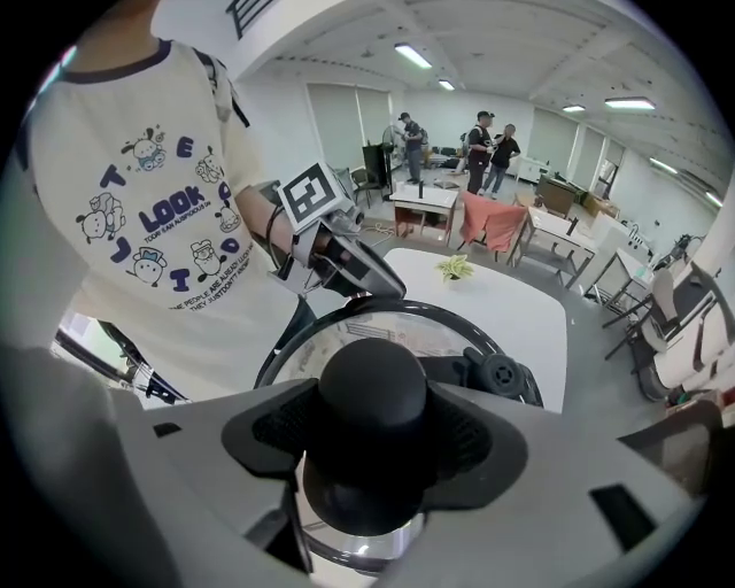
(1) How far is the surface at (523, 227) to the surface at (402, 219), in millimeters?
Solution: approx 1336 millimeters
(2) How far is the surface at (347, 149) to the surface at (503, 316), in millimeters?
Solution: approx 4497 millimeters
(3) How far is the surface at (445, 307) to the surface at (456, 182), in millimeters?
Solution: approx 3831 millimeters
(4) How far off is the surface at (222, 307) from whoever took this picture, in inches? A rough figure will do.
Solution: That's 9 inches.
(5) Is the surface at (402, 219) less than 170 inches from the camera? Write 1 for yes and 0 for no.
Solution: 1
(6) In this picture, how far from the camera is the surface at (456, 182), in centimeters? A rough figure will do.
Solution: It's about 300 centimeters away.
